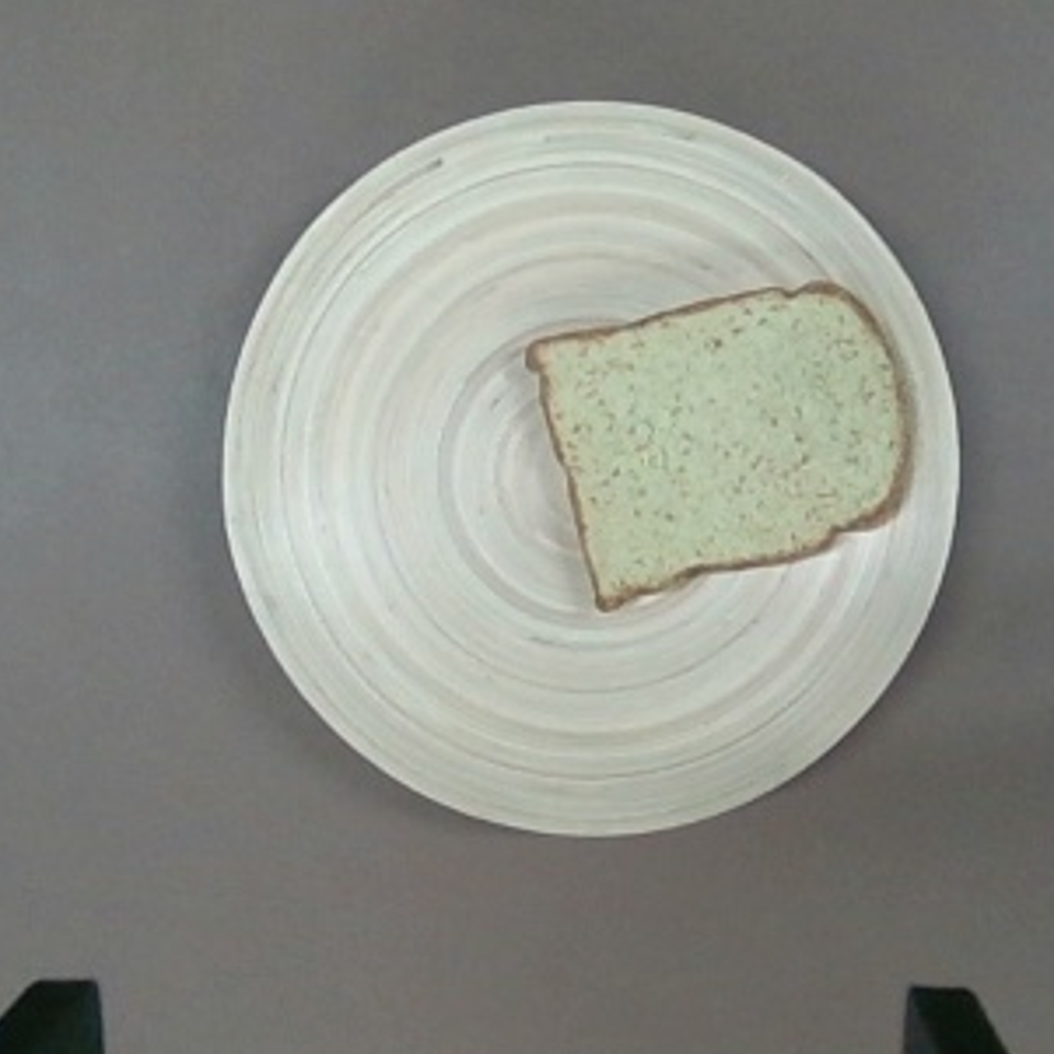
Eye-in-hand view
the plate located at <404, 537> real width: 30 cm.
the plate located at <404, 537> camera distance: 58 cm.
